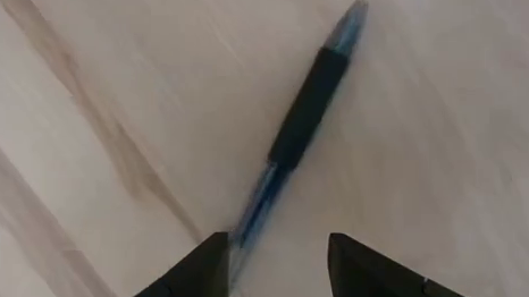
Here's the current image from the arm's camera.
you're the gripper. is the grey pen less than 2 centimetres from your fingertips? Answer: No.
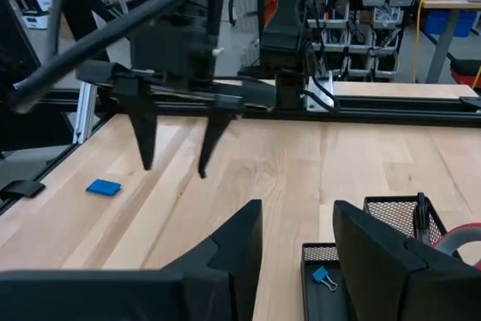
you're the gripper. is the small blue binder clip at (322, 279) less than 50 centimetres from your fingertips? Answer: Yes.
